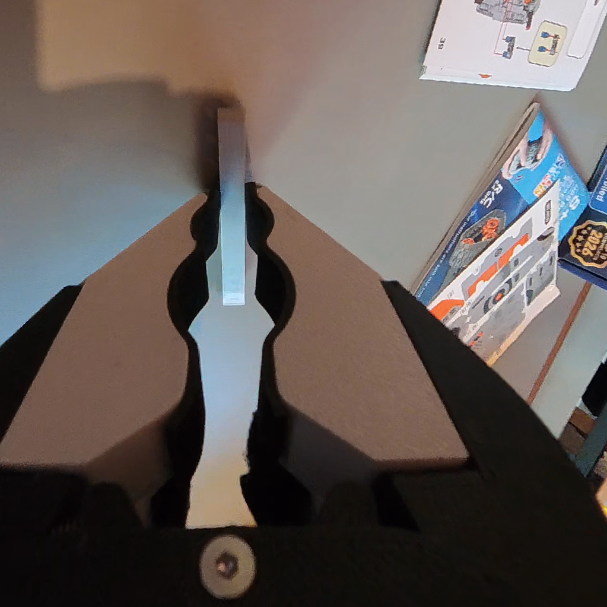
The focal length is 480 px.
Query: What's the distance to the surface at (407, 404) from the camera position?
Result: Looks like 3.1 inches.
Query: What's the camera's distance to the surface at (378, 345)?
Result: Roughly 3.4 inches from the viewpoint.
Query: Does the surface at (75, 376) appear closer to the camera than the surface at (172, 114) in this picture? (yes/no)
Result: Yes
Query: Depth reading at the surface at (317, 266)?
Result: It's roughly 4.0 inches from the lens.
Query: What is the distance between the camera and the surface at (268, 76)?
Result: Somewhere near 5.4 inches.
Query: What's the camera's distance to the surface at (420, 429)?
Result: It's roughly 2.9 inches from the lens.
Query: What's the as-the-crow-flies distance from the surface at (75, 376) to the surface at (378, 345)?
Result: Around 2.0 inches.
